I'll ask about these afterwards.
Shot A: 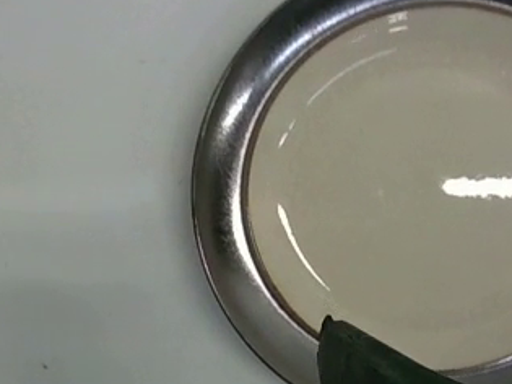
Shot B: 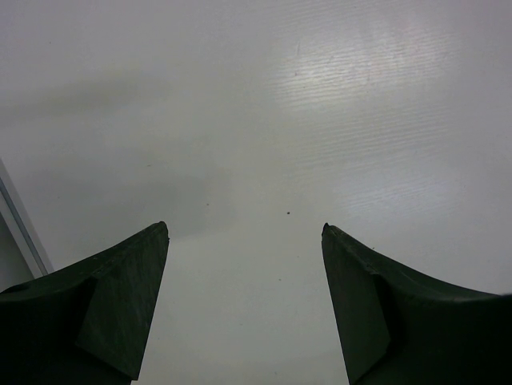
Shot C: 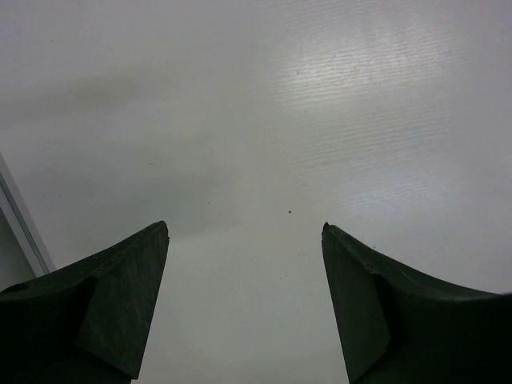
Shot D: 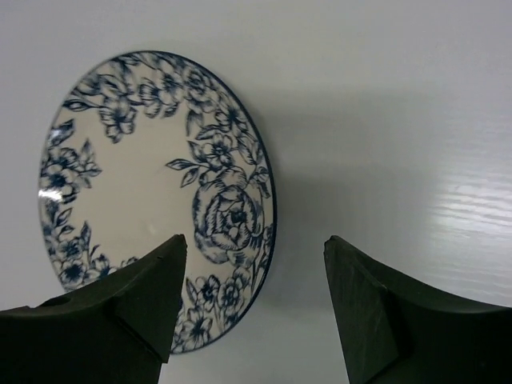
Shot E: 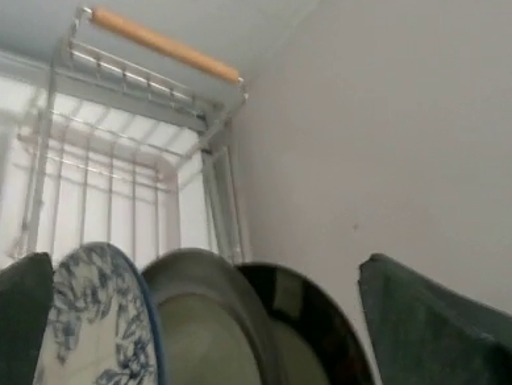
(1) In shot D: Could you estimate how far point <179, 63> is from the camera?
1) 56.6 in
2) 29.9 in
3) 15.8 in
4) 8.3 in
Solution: 4) 8.3 in
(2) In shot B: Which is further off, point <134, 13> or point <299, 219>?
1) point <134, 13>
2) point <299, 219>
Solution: 2) point <299, 219>
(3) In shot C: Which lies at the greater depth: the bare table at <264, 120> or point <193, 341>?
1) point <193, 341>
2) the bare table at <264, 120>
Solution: 1) point <193, 341>
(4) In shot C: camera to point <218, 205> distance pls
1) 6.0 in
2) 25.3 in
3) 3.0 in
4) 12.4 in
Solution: 4) 12.4 in
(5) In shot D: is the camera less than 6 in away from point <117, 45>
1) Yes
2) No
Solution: 2) No
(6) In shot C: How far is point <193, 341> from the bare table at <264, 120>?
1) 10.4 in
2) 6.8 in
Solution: 1) 10.4 in
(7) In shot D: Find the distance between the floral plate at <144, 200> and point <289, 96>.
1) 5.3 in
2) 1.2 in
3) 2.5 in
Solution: 1) 5.3 in
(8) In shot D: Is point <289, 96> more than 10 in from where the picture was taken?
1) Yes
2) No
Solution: 2) No
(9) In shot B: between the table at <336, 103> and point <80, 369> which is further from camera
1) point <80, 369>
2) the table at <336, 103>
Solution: 2) the table at <336, 103>
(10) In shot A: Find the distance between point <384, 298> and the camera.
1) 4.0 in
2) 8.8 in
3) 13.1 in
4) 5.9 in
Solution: 3) 13.1 in
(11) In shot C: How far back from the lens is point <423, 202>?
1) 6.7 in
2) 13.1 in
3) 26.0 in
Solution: 2) 13.1 in
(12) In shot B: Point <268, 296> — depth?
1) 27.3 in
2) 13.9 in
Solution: 2) 13.9 in
